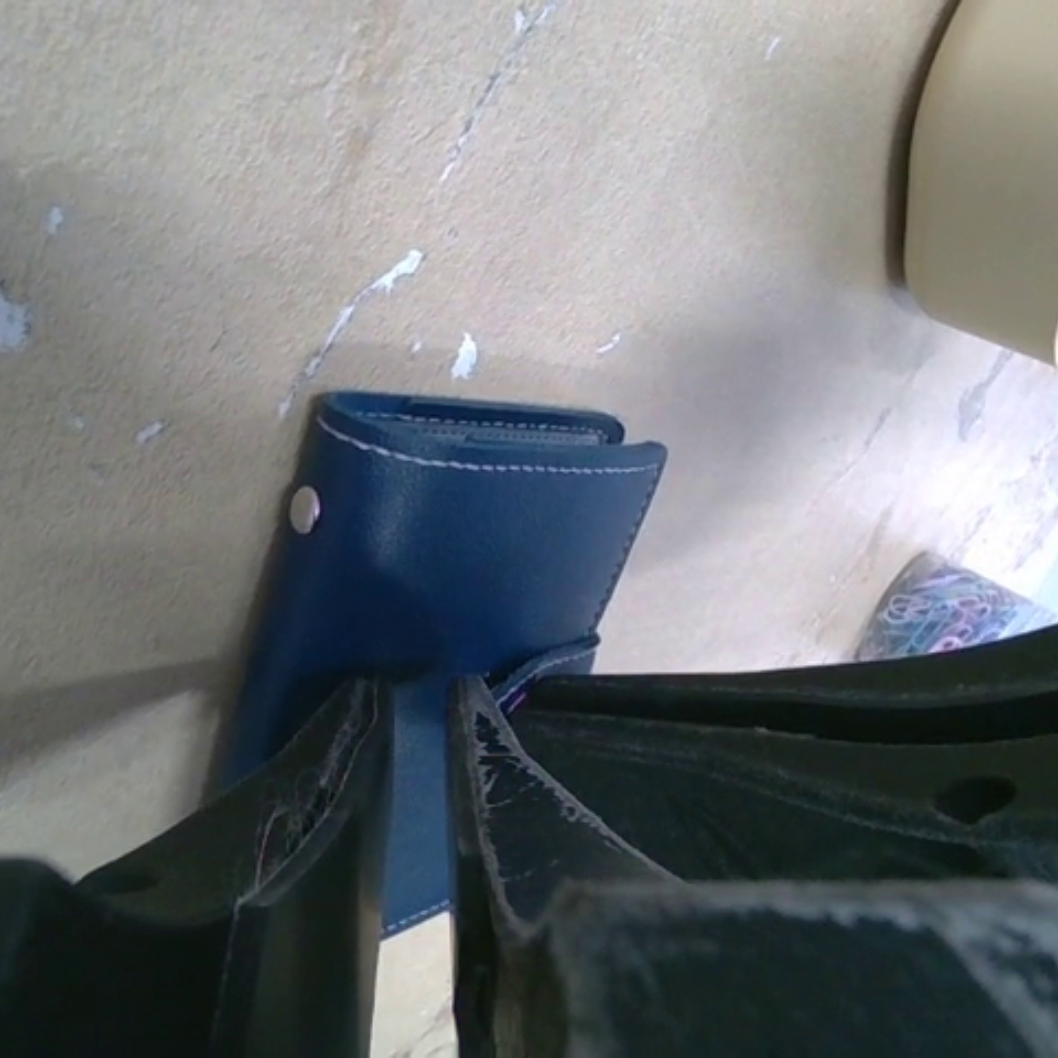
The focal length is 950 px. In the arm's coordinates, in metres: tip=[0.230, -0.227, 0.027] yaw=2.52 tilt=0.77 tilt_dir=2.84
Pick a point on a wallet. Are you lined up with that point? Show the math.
Wallet: at (468, 501)
Going straight down, the gripper lands at: (336, 632)
Gap right in the image ≈ 0.016 m
Gap up in the image ≈ 0.027 m
Image right, in the arm's axes = (cos(yaw), sin(yaw)) = (cos(2.52), sin(2.52)) = (-0.813, 0.582)
Image up, in the arm's axes = (-sin(yaw), cos(yaw)) = (-0.582, -0.813)
Move = gap right × image right + gap up × image up = 0.016 × (-0.813, 0.582) + 0.027 × (-0.582, -0.813) = (-0.029, -0.013) m
Target = tip + move = (0.230, -0.227) + (-0.029, -0.013) = (0.201, -0.240) m
Length of the move = √((-0.029)² + (-0.013)²) = 0.032 m
Lined up (within 0.02 m)? 0.032 ≥ 0.02, so no
